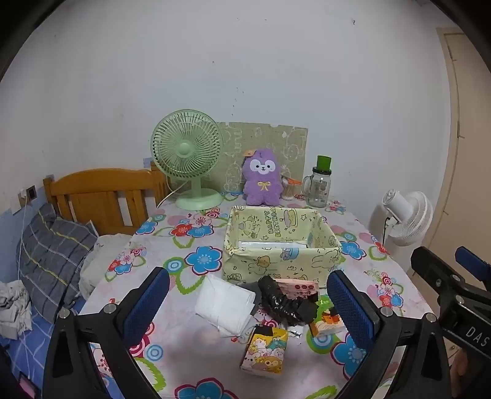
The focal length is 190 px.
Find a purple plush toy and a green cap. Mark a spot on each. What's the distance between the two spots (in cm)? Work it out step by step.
Purple plush toy: pixel (262, 178), depth ~ 63.9 cm
Green cap: pixel (323, 163), depth ~ 60.6 cm
Difference across the image ~ 22.1 cm
Depth difference = 63.9 - 60.6 = 3.3 cm
Straight-line distance = sqrt(difference across the image**2 + depth difference**2) = sqrt(22.1**2 + 3.3**2) = 22.3 cm
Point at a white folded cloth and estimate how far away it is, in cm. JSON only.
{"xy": [226, 302], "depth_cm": 24.4}
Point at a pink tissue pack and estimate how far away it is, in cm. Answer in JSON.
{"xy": [298, 287], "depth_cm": 27.1}
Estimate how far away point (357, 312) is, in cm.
6.5
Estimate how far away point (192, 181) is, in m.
0.63
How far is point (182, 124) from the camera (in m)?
0.46
